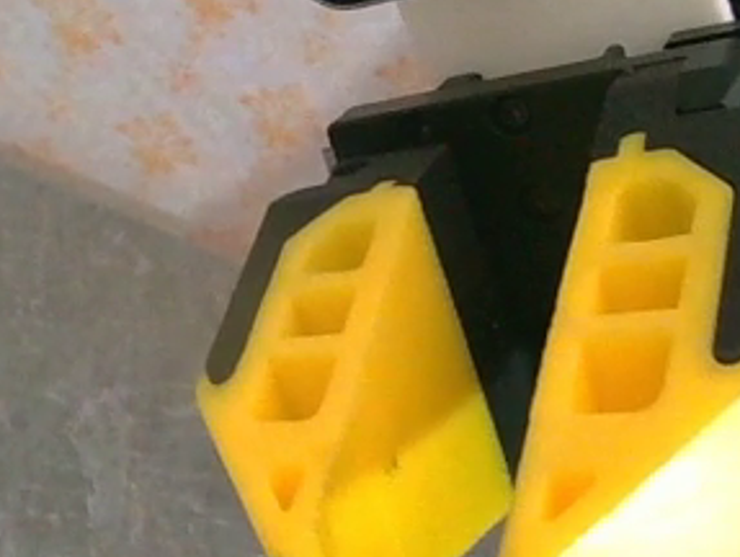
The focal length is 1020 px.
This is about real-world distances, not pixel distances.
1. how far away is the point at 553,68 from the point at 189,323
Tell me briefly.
Around 0.519 metres.
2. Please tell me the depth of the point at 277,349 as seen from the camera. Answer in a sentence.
It's 0.133 metres away.
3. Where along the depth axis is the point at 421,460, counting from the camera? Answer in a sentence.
The camera is 0.137 metres from the point at 421,460.
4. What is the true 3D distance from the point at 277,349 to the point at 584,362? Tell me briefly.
0.043 metres
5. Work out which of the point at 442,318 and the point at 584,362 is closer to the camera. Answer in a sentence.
It's the point at 584,362.
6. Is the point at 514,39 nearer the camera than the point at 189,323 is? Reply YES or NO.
YES
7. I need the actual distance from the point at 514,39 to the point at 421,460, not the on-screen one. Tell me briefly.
About 0.072 metres.
